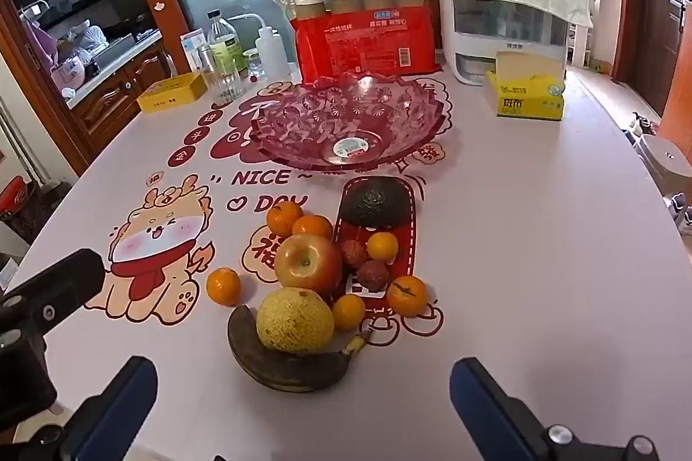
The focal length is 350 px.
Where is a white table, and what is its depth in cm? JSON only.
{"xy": [531, 265], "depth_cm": 32.7}
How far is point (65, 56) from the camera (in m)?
1.270
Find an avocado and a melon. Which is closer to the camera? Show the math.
Avocado: pixel (374, 202), depth ≈ 36.8 cm
Melon: pixel (295, 320), depth ≈ 27.7 cm
Comparison: 27.7 < 36.8
Closer to the camera: melon
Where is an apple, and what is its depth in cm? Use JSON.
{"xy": [308, 263], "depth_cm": 33.3}
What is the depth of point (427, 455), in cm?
24.5
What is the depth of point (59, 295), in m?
0.096
